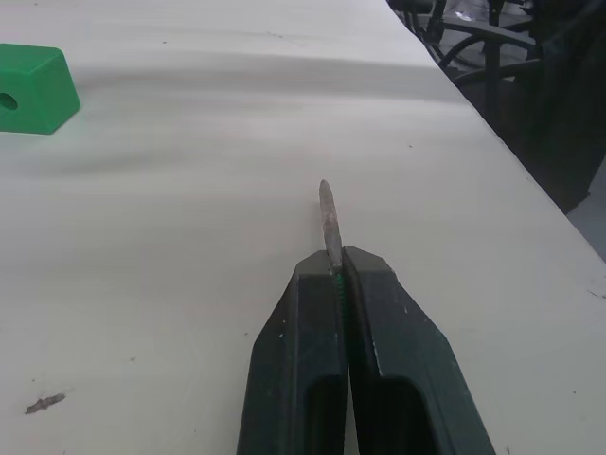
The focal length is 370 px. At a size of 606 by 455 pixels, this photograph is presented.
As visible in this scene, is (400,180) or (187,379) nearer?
(187,379)

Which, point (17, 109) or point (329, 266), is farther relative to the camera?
point (17, 109)

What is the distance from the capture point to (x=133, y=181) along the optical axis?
0.14 m

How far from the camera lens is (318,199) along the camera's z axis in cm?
14.1

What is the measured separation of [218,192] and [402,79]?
6.72 inches

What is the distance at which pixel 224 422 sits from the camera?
0.08 m

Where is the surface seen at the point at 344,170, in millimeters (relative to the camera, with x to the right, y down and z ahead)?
(17, -23, 159)

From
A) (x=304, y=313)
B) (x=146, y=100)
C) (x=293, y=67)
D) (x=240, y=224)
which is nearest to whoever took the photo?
(x=304, y=313)

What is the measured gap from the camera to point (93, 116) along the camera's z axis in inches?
7.16

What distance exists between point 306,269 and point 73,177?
113 millimetres

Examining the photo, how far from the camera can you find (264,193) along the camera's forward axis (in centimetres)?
14.2

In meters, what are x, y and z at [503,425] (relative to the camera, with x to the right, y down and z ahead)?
(0.046, 0.046, 0.084)

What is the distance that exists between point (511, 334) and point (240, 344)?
0.07 meters

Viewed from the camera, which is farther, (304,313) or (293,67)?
(293,67)

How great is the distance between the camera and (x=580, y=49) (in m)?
0.76

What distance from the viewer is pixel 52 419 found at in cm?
7.9

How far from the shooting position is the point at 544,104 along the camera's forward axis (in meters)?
0.81

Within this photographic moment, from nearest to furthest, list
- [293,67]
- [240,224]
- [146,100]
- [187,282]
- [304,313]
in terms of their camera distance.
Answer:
[304,313] < [187,282] < [240,224] < [146,100] < [293,67]

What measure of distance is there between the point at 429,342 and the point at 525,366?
0.168ft

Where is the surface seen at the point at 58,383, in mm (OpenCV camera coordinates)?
(-57, 37, 85)

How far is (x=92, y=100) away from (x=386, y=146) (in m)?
0.15

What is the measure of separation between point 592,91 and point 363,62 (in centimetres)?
77.1

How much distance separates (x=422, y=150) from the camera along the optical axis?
0.582ft
